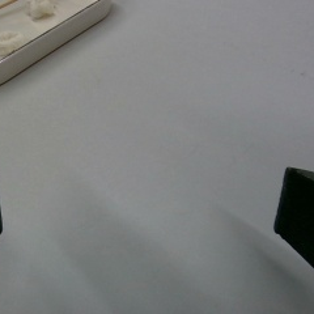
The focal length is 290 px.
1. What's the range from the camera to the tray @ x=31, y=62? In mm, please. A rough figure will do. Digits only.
184
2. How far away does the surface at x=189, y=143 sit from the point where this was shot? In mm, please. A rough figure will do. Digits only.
144
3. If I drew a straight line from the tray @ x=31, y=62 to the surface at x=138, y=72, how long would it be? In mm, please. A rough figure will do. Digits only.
74
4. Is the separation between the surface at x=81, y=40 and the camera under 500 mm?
Yes
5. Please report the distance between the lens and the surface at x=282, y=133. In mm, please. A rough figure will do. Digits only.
148
